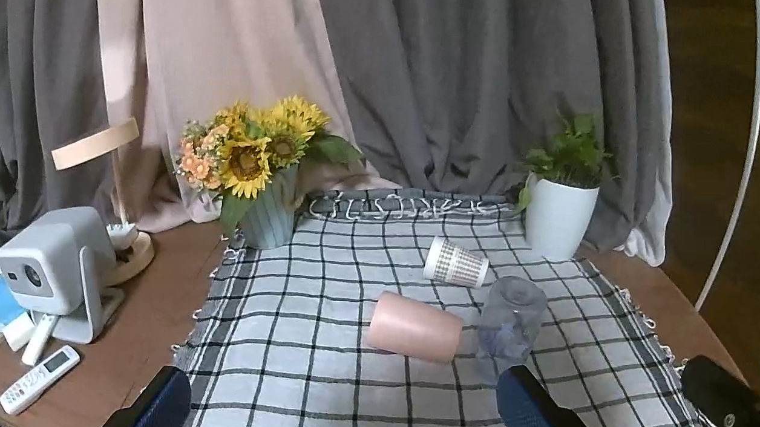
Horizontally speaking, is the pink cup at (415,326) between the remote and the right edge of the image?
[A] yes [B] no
[A]
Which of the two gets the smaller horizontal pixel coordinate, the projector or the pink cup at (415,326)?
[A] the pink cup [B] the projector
[B]
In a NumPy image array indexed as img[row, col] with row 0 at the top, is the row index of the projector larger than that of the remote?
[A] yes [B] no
[B]
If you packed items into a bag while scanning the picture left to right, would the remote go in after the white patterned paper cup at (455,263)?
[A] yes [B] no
[B]
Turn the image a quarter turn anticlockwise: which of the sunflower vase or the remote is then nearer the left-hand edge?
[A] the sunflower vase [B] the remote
[A]
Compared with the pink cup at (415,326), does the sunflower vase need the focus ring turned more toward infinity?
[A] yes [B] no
[A]
